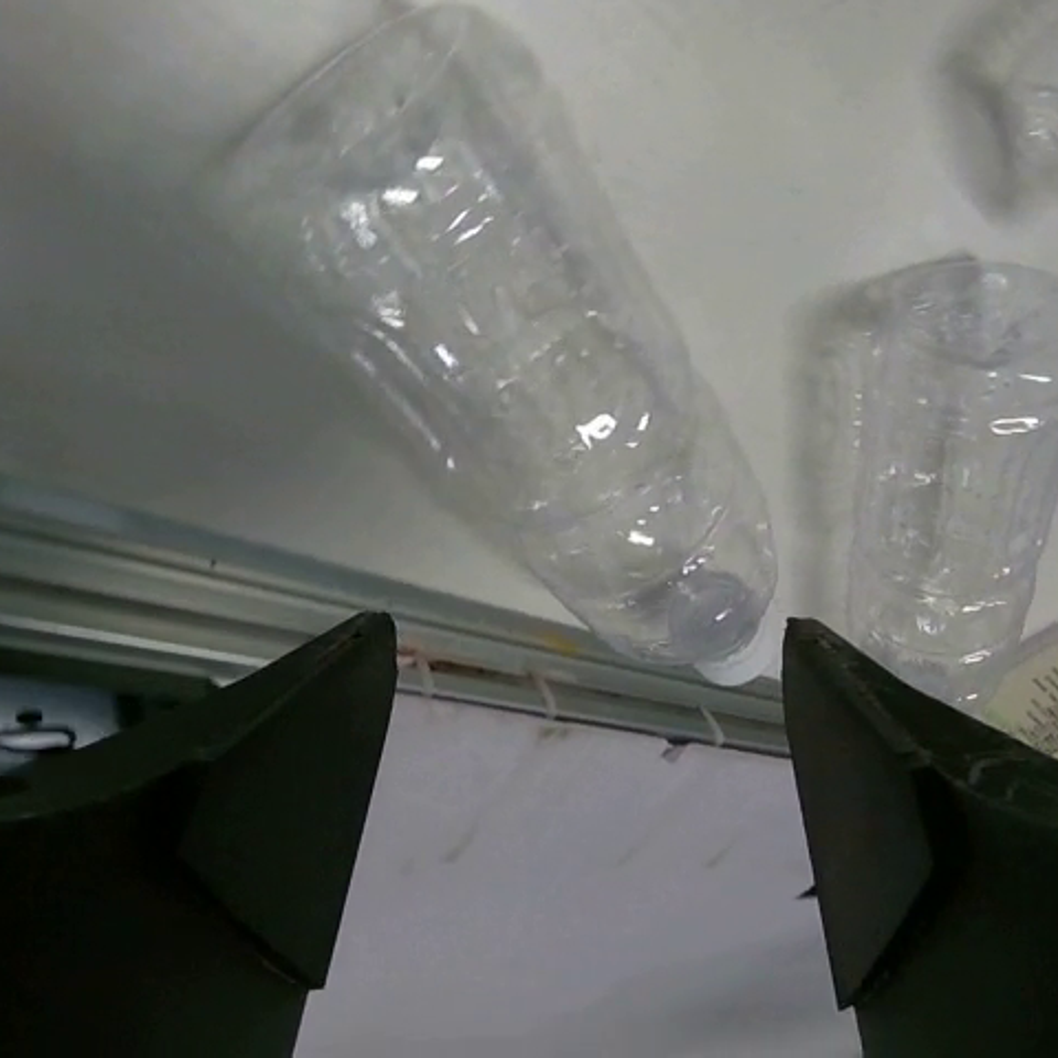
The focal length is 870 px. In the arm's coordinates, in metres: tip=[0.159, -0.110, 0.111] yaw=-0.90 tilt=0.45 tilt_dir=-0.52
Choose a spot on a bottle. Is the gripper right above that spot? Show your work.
Bottle: pixel (415, 203)
Going straight down, the gripper lands at: (434, 361)
Gap right in the image ≈ 0.001 m
Gap up in the image ≈ 0.040 m
Image right, in the arm's axes = (cos(yaw), sin(yaw)) = (cos(-0.90), sin(-0.90)) = (0.622, -0.783)
Image up, in the arm's axes = (-sin(yaw), cos(yaw)) = (0.783, 0.622)
Move = gap right × image right + gap up × image up = 0.001 × (0.622, -0.783) + 0.040 × (0.783, 0.622) = (0.032, 0.024) m
Goal = tip + move = (0.159, -0.110) + (0.032, 0.024) = (0.191, -0.086) m
Distance to move = √(0.032² + 0.024²) = 0.040 m
Lined up (within 0.02 m)? 0.040 ≥ 0.02, so no
